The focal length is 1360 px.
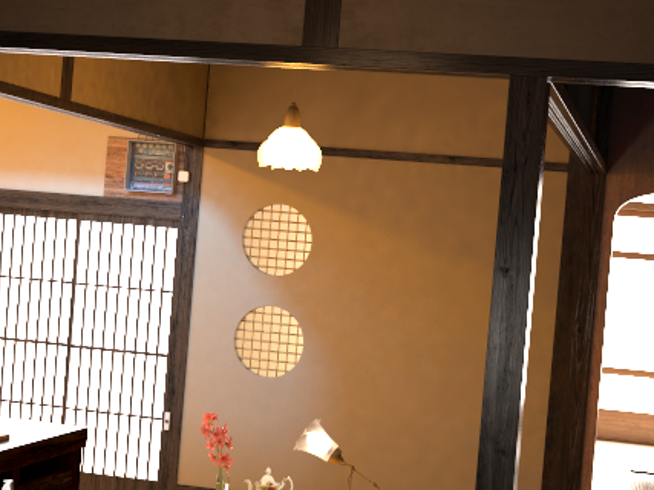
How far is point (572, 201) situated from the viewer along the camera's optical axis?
7525 mm

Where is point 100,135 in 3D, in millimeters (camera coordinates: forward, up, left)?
(8222, 657, 1359)

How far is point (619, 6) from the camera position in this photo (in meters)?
3.68

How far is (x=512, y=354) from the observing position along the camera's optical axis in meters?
3.72

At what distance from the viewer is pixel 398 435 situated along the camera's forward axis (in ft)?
25.4

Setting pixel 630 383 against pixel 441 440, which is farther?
pixel 630 383

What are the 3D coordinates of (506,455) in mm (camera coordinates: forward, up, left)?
(3722, -581, -495)

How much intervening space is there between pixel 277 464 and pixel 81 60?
9.10ft

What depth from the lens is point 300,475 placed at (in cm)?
788

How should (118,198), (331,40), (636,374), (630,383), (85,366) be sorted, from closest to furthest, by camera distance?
(331,40) < (118,198) < (85,366) < (636,374) < (630,383)

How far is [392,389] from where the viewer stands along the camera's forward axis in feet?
25.5

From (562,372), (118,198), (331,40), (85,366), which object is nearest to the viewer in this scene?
(331,40)

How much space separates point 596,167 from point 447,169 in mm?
1006

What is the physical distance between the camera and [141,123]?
7110 millimetres

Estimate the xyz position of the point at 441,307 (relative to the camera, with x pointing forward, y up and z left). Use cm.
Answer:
(770, -35, -65)

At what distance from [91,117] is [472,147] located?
227 cm

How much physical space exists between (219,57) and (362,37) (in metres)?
0.42

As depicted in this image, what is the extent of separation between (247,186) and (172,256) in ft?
7.02

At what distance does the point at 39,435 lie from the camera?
6.12m

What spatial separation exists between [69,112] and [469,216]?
245cm

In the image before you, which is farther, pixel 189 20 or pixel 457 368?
pixel 457 368

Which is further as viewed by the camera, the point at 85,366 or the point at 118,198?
the point at 85,366

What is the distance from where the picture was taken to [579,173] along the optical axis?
752cm
